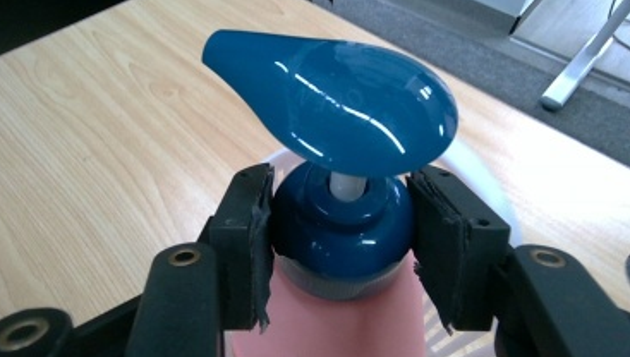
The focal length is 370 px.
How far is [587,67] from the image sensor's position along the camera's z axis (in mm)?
1276

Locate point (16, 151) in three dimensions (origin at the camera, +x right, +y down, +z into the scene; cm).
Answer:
(-24.0, -2.1, 29.3)

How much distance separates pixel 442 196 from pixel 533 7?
176.7cm

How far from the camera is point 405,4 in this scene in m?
1.523

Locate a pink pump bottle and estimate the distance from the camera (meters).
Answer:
[332, 326], 0.090 meters

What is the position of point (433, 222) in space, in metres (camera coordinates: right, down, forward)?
(0.026, 0.010, 0.083)

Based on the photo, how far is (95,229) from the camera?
0.257 metres

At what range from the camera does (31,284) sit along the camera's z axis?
23.4 centimetres

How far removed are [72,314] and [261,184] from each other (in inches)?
8.19

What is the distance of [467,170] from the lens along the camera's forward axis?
113 millimetres

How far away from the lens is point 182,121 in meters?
0.317

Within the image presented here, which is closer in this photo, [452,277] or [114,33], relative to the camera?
[452,277]

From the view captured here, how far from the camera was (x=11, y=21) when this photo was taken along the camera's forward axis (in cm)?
80.1

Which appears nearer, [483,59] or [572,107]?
[572,107]

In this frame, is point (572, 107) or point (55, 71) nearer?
point (55, 71)

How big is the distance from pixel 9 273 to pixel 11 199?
61mm

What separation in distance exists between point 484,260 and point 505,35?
1.617 m

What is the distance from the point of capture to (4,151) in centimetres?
29.3
